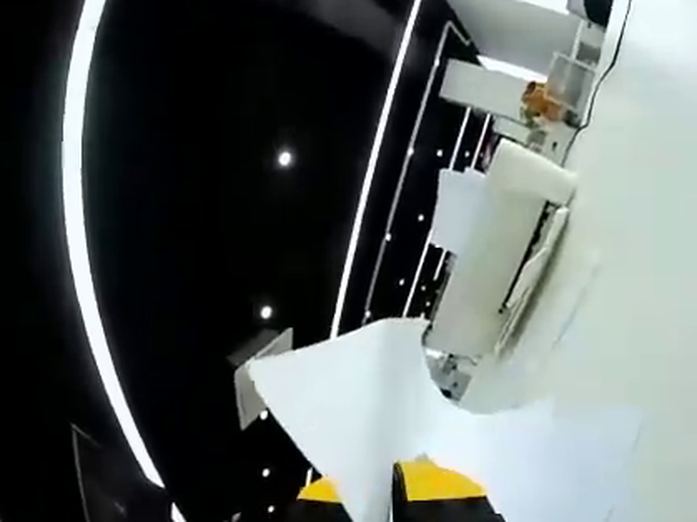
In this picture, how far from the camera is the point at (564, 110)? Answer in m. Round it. roughly 2.25m
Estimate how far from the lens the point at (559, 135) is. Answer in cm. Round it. roughly 239cm
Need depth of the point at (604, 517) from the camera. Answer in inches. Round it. roughly 3in
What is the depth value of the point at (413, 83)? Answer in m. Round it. roughly 4.49m
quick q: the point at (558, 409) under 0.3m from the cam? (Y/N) Y
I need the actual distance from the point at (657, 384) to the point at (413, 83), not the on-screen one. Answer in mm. roughly 5153mm
